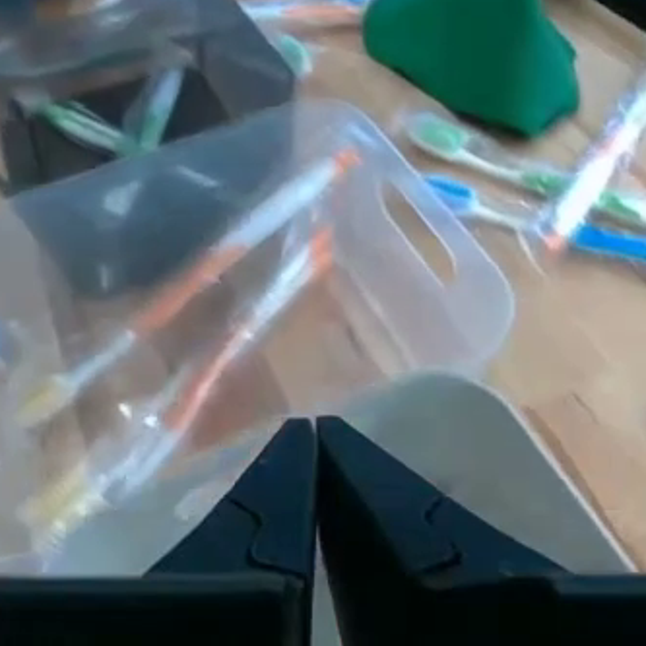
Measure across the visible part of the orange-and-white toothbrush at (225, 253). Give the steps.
Physical size ≈ 18.9 cm
Edge pixels: (19, 423), (352, 150)
Size in pixels = √((352 − 19)² + (423 − 150)²) = 431 px
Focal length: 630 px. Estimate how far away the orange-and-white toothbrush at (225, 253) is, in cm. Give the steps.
Depth = focal length × physical size / size in pixels = 630 × 18.9 / 431 = 27.6 cm
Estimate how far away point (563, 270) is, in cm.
30.0
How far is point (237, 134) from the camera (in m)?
0.260
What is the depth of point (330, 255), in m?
0.303
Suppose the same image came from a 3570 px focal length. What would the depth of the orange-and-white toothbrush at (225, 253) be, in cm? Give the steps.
Depth = focal length × physical size / size in pixels = 3570 × 18.9 / 431 = 156.5 cm
